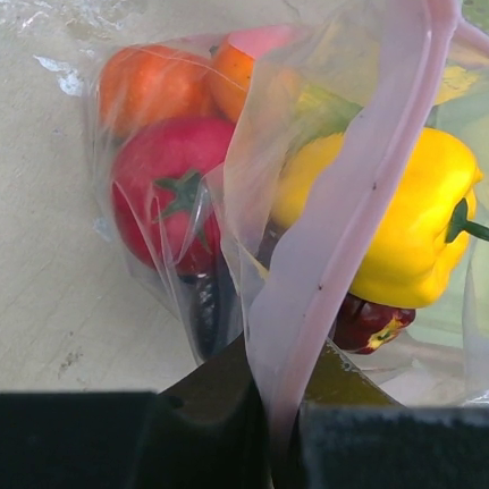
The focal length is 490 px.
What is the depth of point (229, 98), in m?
0.251
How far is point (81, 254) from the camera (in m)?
0.307
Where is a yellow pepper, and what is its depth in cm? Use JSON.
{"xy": [419, 244], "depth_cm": 18.6}
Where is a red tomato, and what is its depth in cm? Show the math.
Position in the image: (175, 150)
Edge pixels: (158, 269), (176, 119)
Apparent span = sqrt((176 - 158)**2 + (269 - 119)**2) = 151 px
Actual span ~ 7.4 cm
Depth = focal length * actual span / apparent span = 490 * 7.4 / 151 = 24.0 cm
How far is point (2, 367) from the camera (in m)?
0.285
